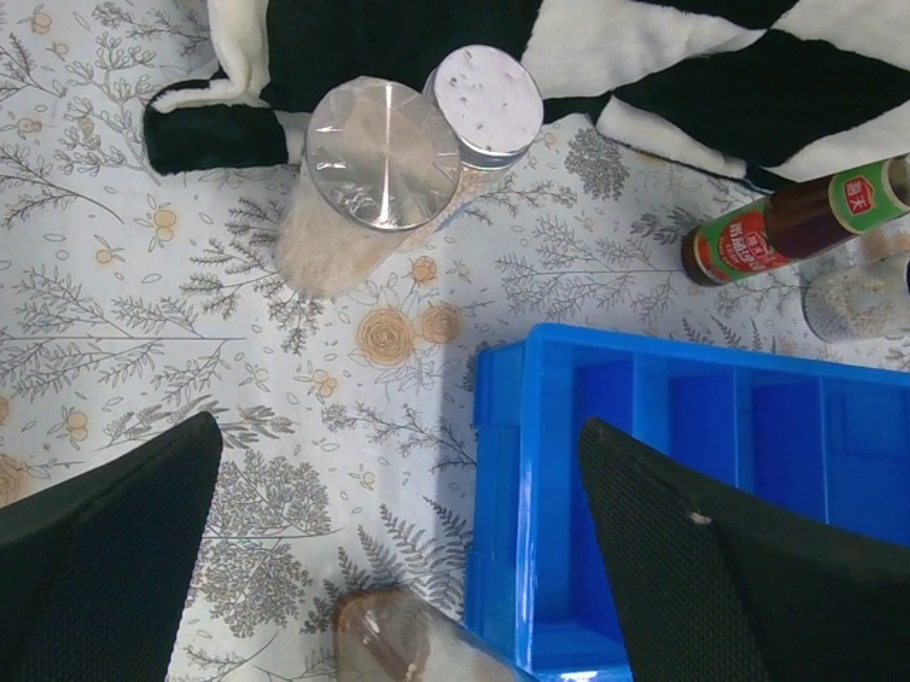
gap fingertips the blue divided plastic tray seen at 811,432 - 16.6 in
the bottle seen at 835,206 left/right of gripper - right
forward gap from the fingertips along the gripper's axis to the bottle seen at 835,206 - 9.1 in
